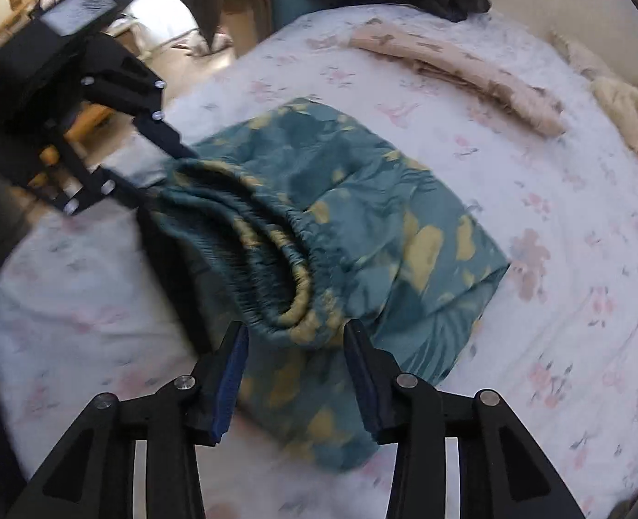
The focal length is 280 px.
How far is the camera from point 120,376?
0.146 meters

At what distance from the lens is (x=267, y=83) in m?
0.316

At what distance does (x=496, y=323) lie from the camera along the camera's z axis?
0.182 metres

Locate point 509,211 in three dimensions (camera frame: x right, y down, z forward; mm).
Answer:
(188, -45, 227)

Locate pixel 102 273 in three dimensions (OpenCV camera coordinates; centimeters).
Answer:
(-18.3, 1.3, 18.7)

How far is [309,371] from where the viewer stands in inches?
5.68

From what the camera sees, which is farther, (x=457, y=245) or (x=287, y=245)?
(x=457, y=245)

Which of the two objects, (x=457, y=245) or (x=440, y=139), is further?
(x=440, y=139)

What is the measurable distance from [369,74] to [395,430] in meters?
0.410

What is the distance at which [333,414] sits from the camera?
0.135 metres

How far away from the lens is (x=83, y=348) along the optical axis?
15.0 centimetres

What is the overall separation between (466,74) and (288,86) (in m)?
0.257

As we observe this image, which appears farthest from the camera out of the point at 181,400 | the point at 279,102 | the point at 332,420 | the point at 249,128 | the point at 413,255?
the point at 279,102

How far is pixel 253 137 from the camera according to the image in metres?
0.224

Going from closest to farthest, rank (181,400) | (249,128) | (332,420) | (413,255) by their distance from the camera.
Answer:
(181,400), (332,420), (413,255), (249,128)

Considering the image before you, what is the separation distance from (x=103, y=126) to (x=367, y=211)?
179.7 centimetres

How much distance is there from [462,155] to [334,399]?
26.5 cm

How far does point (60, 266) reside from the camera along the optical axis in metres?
0.181

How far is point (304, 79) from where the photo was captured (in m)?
0.322

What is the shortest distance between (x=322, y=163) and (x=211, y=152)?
97mm

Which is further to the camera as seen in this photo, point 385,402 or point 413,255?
point 413,255

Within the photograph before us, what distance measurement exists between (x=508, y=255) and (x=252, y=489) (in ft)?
0.886

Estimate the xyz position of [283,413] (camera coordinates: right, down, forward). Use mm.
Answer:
(-19, 88, 144)
